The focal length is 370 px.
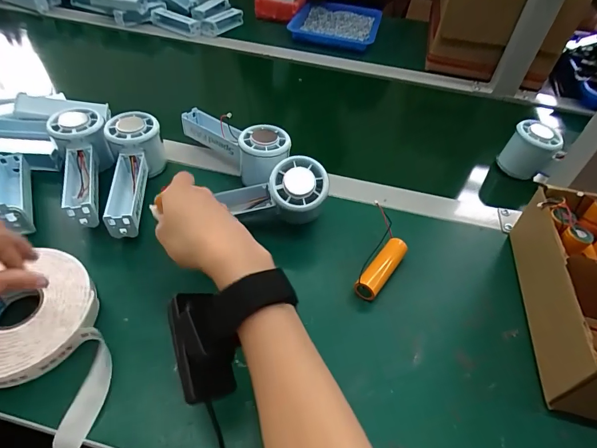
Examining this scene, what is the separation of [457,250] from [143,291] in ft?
1.06

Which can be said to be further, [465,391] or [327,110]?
[327,110]

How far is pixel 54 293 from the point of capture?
0.31 metres

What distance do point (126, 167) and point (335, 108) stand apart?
89.0 centimetres

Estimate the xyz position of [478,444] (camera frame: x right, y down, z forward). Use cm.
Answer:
(13.3, 16.3, 27.5)

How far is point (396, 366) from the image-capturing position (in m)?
0.31

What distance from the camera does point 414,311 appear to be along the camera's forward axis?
0.35 m

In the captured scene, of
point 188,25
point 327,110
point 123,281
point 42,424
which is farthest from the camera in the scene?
point 327,110

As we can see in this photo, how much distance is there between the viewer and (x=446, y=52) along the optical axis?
0.67m

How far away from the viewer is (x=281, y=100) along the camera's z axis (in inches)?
41.70

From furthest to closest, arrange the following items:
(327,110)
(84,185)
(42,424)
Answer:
(327,110) → (84,185) → (42,424)

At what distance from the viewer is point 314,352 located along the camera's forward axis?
231mm

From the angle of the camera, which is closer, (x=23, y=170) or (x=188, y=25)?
(x=23, y=170)

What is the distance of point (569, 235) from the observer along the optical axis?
1.083 ft

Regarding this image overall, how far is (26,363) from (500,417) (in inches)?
14.22

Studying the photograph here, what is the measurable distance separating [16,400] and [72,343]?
0.05 metres

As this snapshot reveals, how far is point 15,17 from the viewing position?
778mm

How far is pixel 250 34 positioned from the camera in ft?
2.56

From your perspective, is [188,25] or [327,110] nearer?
[188,25]

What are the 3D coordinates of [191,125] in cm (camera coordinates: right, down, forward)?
(-13.3, -12.3, 46.7)

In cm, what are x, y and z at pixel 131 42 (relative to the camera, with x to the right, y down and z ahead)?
(-34.7, -37.7, 77.7)

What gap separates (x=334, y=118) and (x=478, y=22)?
64.7 cm

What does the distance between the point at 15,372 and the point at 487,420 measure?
1.171 ft
